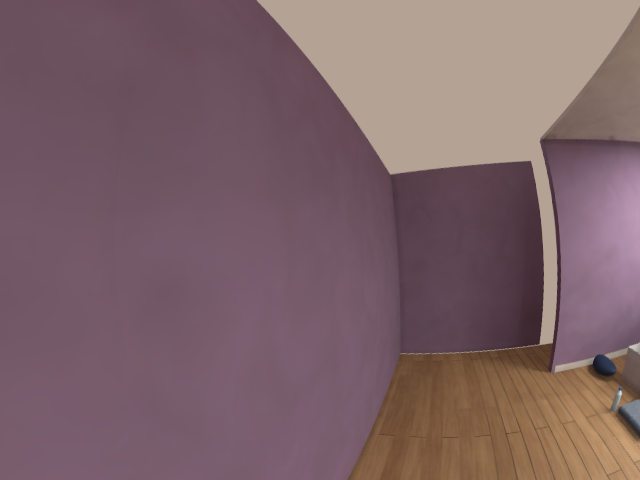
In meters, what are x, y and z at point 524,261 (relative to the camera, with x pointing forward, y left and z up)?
(2.866, -2.859, -0.301)

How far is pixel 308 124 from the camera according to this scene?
1.153m

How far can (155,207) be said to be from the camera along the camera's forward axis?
44.7 centimetres

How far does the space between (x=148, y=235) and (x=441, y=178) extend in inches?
146.17

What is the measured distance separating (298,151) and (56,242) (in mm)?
924

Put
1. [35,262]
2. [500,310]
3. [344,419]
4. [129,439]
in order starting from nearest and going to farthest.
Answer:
[35,262], [129,439], [344,419], [500,310]

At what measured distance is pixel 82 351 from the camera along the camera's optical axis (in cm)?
27.1

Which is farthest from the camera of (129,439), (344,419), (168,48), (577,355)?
(577,355)

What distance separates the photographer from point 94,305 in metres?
0.310

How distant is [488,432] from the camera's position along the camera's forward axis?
1.433 meters

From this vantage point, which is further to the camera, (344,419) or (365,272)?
(365,272)

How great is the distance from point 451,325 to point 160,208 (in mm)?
3811

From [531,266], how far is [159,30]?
4.227 m

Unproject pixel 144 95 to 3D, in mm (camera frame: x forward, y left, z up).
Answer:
(402, 368, 303)

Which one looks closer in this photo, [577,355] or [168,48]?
[168,48]

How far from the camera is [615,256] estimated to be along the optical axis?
1596 mm

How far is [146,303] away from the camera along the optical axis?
0.409 meters

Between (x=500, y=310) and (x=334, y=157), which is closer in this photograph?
(x=334, y=157)

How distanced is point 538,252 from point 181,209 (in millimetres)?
4069

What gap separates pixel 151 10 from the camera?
0.360 meters

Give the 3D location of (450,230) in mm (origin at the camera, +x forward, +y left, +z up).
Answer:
(3337, -1822, 133)

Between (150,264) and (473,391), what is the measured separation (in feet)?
9.980

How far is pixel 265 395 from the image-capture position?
0.698 m
